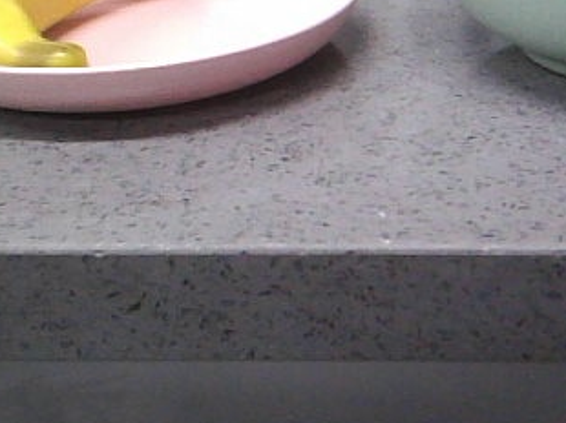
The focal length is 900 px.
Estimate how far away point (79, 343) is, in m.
0.264
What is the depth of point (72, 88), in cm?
29.8
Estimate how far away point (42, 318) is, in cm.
26.0
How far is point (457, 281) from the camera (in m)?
0.254
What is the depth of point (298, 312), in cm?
25.9
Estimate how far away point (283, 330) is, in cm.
26.1
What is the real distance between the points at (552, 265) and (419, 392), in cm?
7.5
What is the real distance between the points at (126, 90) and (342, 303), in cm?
10.7
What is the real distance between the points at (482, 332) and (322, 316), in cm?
4.7
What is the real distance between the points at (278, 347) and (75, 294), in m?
0.060
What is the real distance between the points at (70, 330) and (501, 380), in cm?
13.5
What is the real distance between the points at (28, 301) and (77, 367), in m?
0.043
